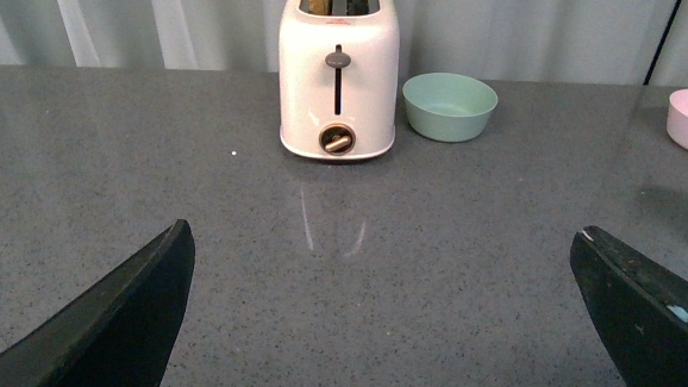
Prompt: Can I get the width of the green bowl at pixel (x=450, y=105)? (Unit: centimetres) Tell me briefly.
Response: My estimate is 11.6 cm.

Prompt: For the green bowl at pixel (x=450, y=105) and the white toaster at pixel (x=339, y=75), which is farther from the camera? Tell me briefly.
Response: It would be the green bowl.

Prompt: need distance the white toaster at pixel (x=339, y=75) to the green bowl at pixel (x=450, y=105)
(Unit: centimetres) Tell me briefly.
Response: The distance is about 24.8 cm.

